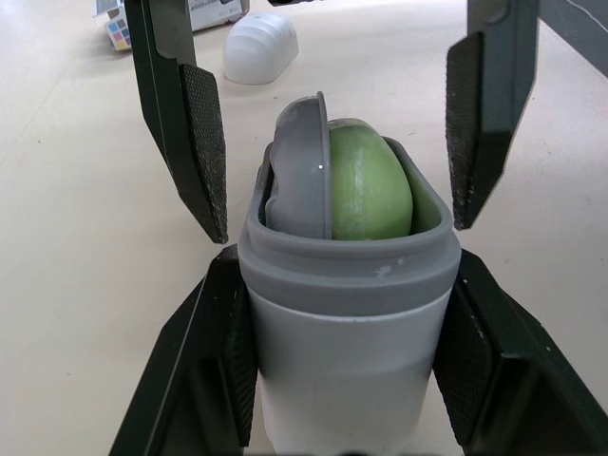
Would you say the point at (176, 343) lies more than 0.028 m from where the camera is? Yes.
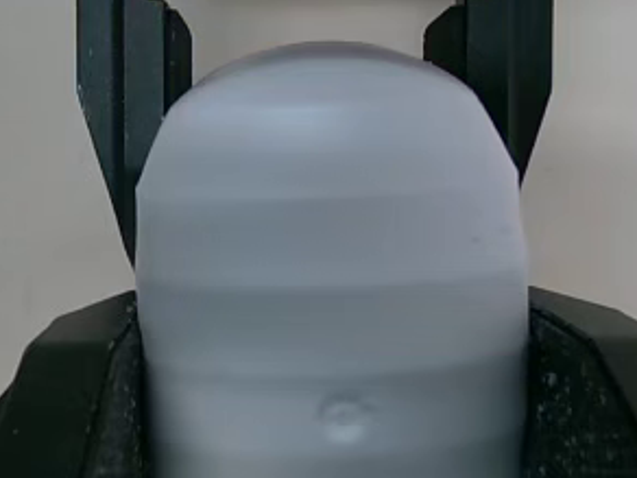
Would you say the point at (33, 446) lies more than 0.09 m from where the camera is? No.
